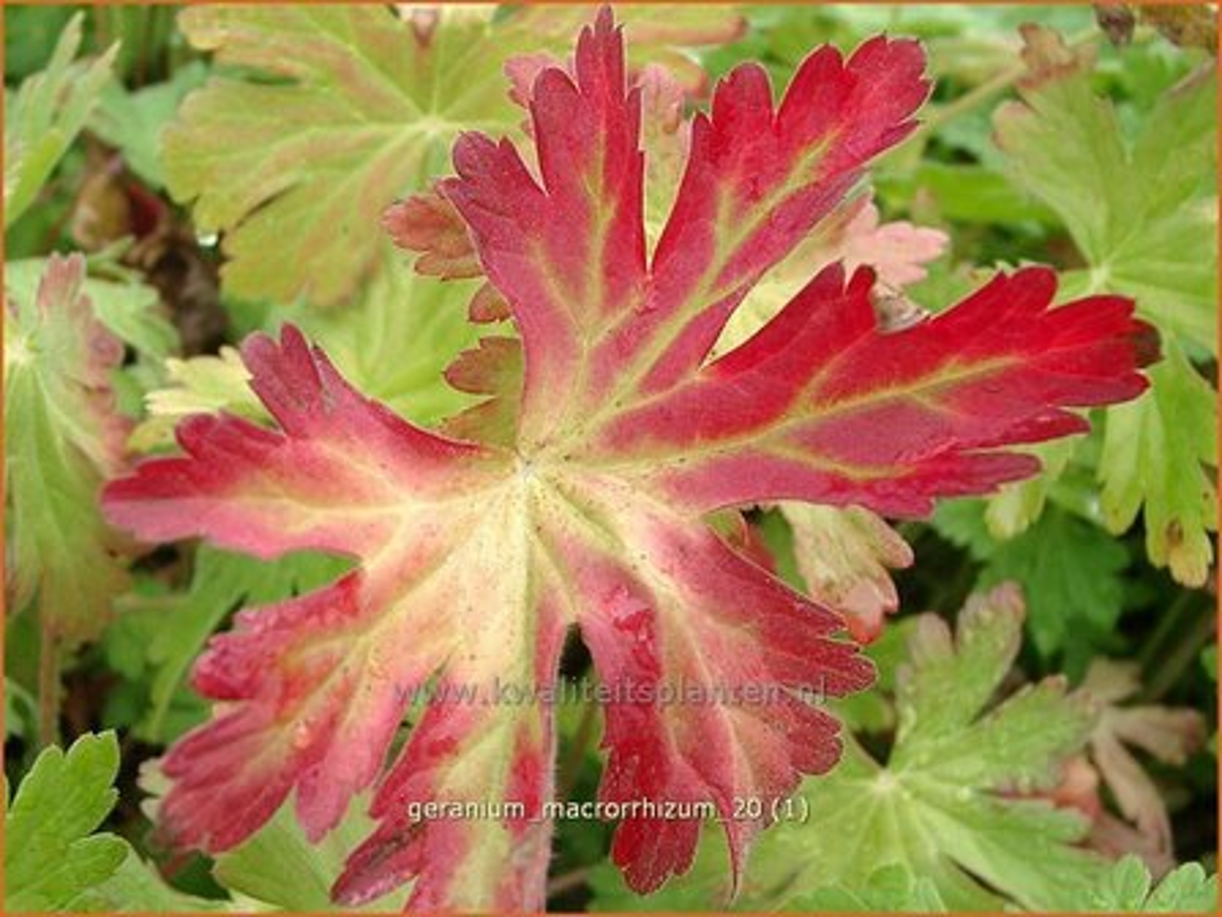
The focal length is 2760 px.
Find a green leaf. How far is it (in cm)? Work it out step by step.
Pixel: (1122, 186)
Opposite edges: (1026, 34), (1215, 347)
Apparent size = sqrt((1215 - 1026)^2 + (347 - 34)^2) = 366 px
Real size: about 3.9 cm
Distance = focal length * real size / apparent size = 2760 * 3.9 / 366 = 29.4 cm
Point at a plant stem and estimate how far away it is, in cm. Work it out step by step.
Pixel: (991, 88)
Opposite edges: (917, 129), (1095, 28)
Apparent size = sqrt((1095 - 917)^2 + (129 - 28)^2) = 205 px
Real size: about 2.3 cm
Distance = focal length * real size / apparent size = 2760 * 2.3 / 205 = 31.0 cm
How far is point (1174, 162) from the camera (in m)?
0.294
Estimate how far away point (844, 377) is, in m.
0.229
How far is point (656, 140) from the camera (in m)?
0.255
